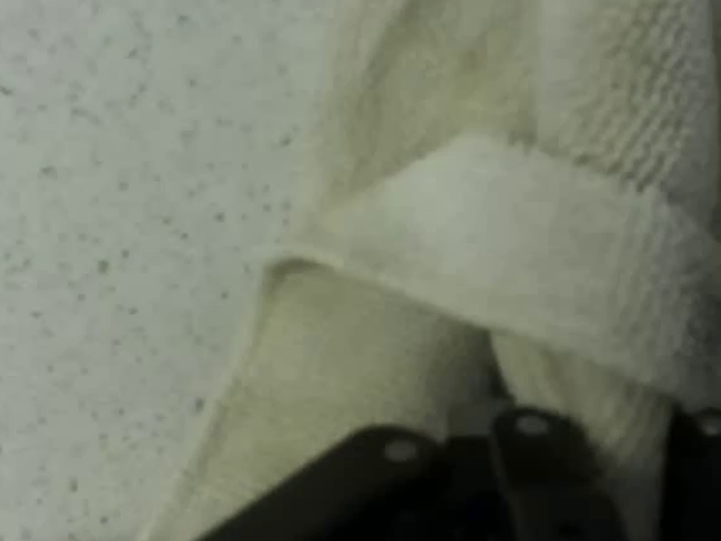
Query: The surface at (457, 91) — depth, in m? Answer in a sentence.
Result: The distance between the lens and the surface at (457, 91) is 0.162 m.
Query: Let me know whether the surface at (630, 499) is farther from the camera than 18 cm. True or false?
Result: false
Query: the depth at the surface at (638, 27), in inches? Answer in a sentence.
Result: The estimated depth of the surface at (638, 27) from the camera is 5.5 in.
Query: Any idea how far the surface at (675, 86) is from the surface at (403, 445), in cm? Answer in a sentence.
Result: From the surface at (675, 86) to the surface at (403, 445) it is 6.8 cm.
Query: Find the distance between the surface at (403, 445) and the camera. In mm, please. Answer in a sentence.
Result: The surface at (403, 445) sits 120 mm from the camera.
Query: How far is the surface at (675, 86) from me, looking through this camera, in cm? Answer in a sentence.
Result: Along the camera's viewing axis, the surface at (675, 86) is 13.9 cm out.
